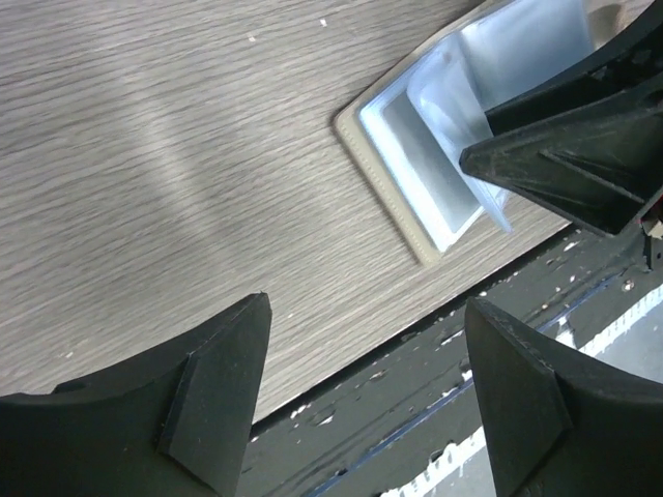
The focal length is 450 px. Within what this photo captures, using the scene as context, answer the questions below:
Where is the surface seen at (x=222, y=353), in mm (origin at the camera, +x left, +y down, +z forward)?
(24, 24, 104)

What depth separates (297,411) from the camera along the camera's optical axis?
25.0 cm

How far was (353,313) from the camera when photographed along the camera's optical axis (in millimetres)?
250

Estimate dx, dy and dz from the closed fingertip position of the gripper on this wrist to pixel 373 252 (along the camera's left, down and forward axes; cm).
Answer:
(-1.2, -1.7, 9.6)

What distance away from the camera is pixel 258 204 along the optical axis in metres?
0.211

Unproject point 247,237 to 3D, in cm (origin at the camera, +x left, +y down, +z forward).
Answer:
(3.9, -0.5, 21.3)

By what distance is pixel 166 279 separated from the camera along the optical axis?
0.662ft

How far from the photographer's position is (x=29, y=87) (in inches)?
6.52

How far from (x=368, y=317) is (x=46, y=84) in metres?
0.179

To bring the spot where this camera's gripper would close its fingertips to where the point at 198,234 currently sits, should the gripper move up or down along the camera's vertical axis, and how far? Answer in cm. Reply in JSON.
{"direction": "up", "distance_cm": 2.5}

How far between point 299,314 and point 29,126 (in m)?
0.137

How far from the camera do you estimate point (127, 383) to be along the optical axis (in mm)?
77

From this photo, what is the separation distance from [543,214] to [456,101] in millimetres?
127

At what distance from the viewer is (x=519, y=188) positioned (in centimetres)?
20.3

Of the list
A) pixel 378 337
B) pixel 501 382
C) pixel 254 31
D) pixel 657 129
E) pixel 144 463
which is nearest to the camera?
pixel 144 463

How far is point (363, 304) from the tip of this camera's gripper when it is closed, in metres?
0.104

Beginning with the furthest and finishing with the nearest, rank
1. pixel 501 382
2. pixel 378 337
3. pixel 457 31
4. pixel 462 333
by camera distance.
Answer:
pixel 462 333 → pixel 378 337 → pixel 457 31 → pixel 501 382

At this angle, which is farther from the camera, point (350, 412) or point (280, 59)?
point (350, 412)

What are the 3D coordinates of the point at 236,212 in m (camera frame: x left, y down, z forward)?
(0.042, -0.016, 0.208)

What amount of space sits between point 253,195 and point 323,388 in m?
0.119

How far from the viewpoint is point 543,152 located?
187 mm

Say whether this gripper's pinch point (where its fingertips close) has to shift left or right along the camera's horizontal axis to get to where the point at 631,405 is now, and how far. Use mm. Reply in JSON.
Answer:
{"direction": "right", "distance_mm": 25}

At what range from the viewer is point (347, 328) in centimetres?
25.1

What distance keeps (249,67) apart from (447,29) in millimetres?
109

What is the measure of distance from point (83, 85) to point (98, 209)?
46 millimetres

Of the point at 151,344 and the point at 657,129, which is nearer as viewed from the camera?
the point at 657,129

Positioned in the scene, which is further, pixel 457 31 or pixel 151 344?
pixel 457 31
